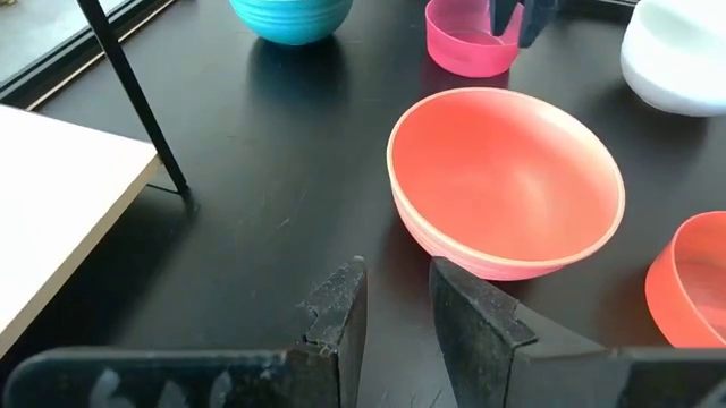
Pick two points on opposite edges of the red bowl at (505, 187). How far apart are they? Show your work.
Physical size ≈ 14.5 cm
Opposite edges: (390, 184), (623, 184)
Apparent size = 623 − 390 = 233 px
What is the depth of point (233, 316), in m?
0.247
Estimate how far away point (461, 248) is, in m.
0.199
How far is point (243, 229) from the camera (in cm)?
28.7
